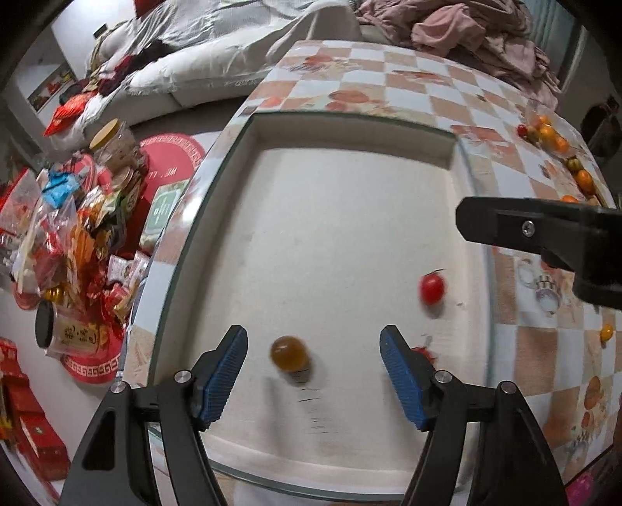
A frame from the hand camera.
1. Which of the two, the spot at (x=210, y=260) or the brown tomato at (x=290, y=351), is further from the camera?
The spot at (x=210, y=260) is the more distant one.
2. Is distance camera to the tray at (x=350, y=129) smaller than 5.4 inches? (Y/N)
N
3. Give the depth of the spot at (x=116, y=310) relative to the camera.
About 12.8 inches.
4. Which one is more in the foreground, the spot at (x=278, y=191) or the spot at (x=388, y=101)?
The nearer one is the spot at (x=278, y=191).
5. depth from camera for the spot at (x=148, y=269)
I'd say 7.5 inches.
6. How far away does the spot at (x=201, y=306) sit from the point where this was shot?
It's roughly 6.5 inches from the lens.
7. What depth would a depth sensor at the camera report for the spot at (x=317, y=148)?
Approximately 8.6 inches.
